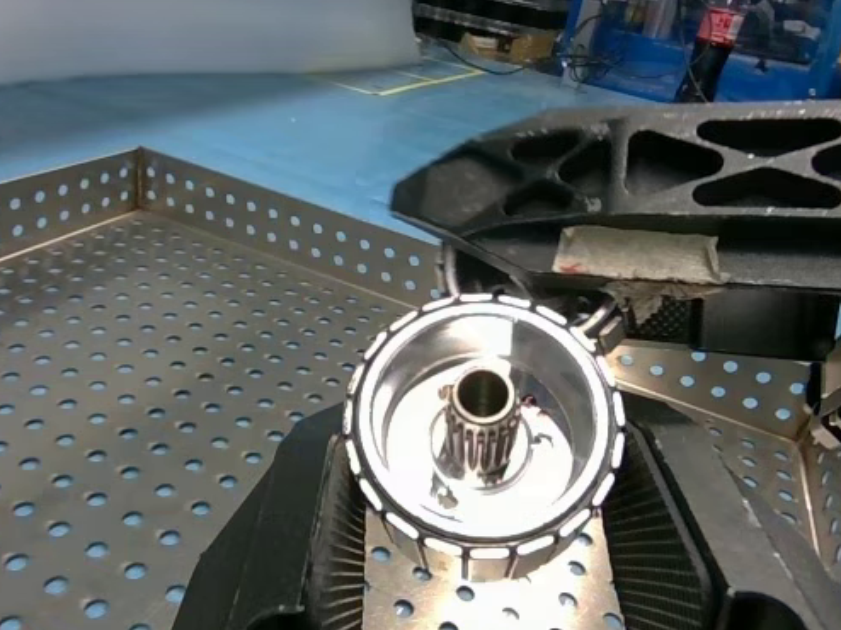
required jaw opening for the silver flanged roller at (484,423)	3.4cm
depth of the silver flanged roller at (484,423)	7.9cm
